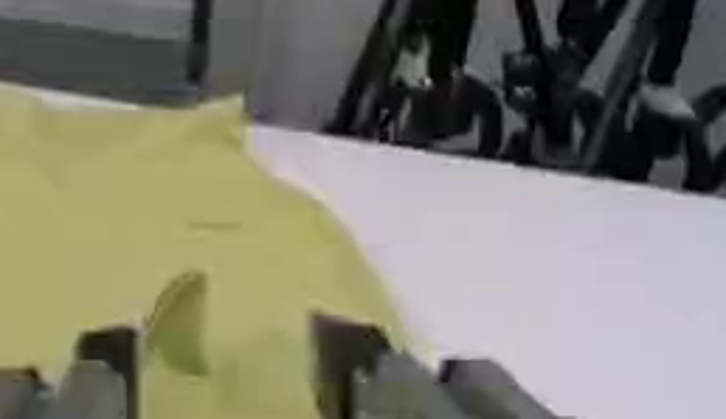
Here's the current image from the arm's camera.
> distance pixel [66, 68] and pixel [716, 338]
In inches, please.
About 43.9in.
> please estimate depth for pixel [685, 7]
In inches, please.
About 44.4in.
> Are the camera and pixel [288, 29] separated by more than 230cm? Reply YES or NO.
NO.
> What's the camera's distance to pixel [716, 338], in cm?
About 38.6cm.
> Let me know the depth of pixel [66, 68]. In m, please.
About 1.312m.
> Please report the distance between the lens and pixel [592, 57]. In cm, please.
About 111.1cm.
